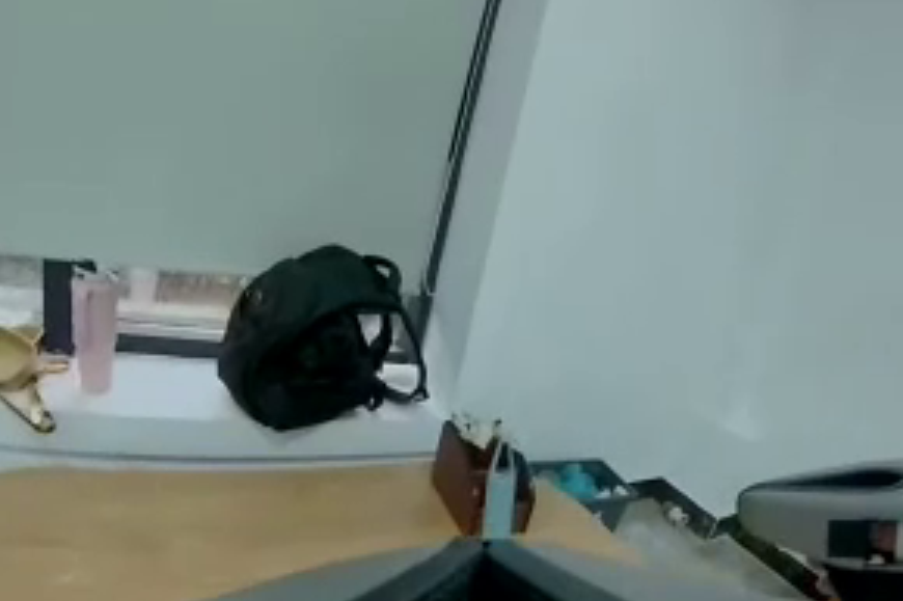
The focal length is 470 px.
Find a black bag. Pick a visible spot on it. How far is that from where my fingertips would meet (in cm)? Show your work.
Where the fingertips would meet: at (504, 532), depth ≈ 11.0 cm
Black bag: at (297, 359), depth ≈ 86.9 cm
Forward = object depth − fingertip depth = 86.9 − 11.0 = 75.9 cm
Right of the fingertips ≈ -34.2 cm
Down from the fingertips ≈ 3.1 cm
Total distance = √(forward² + right² + down²) = √(75.9² + (-34.2)² + 3.1²) = 83.3 cm
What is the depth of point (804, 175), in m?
1.337
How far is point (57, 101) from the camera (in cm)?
73.5
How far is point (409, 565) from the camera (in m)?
0.093
